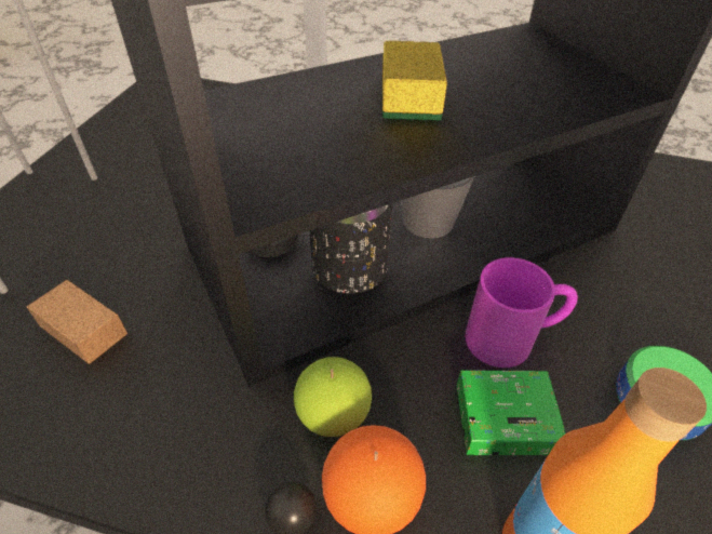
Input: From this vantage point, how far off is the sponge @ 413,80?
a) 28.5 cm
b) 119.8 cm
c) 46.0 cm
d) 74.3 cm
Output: c) 46.0 cm
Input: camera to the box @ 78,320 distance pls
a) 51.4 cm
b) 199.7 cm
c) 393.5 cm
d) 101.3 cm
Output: a) 51.4 cm
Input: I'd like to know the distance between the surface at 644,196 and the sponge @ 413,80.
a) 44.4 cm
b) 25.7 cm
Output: a) 44.4 cm
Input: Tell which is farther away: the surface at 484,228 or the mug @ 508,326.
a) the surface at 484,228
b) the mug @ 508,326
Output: a) the surface at 484,228
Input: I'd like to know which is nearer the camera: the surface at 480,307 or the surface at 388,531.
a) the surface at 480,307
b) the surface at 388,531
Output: b) the surface at 388,531
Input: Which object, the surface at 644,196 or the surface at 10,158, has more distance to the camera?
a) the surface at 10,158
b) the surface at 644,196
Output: a) the surface at 10,158
